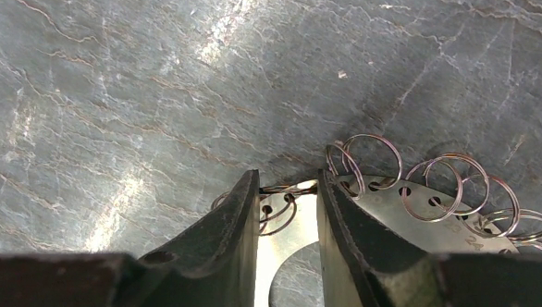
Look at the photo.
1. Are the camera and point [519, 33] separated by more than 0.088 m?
Yes
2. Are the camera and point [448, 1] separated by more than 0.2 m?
No
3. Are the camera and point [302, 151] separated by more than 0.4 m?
No
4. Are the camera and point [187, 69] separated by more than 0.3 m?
No
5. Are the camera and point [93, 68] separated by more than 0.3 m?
No
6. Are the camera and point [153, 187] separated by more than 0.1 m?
Yes
